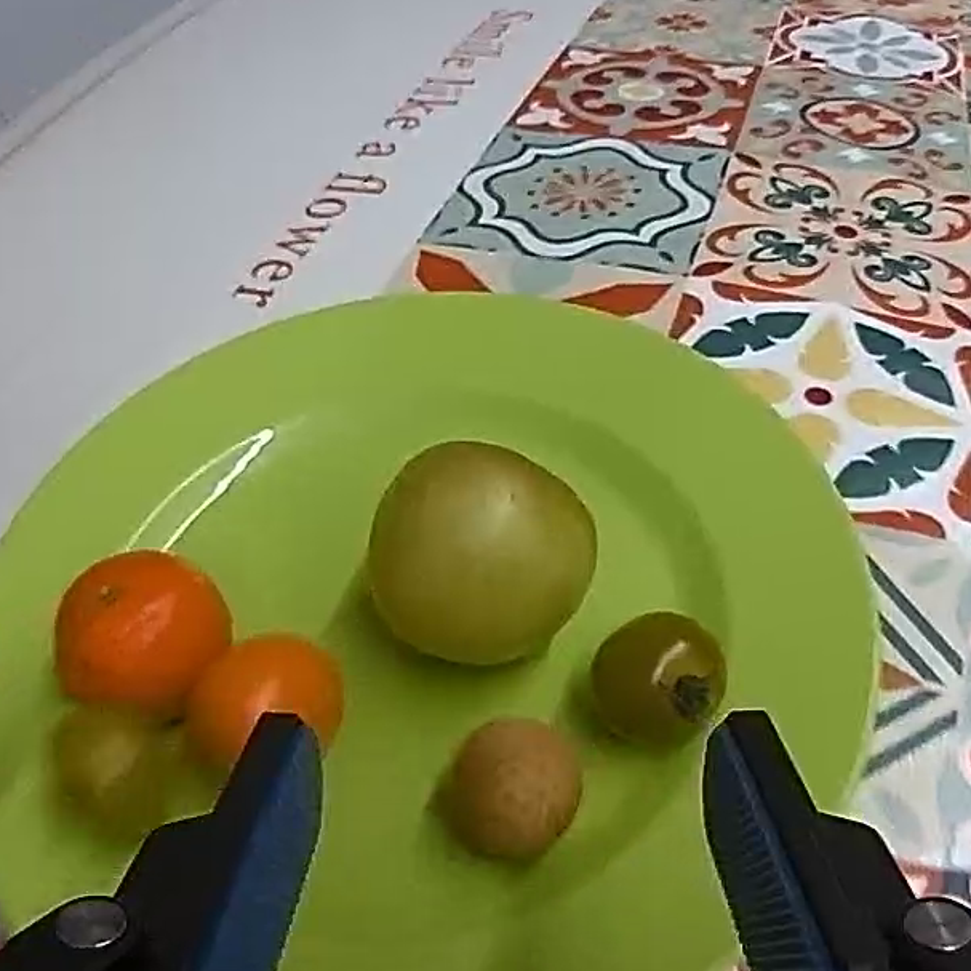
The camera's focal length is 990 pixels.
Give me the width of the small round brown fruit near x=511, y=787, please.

Looks like 1.0 in.

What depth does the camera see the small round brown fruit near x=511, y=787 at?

Roughly 7.2 in.

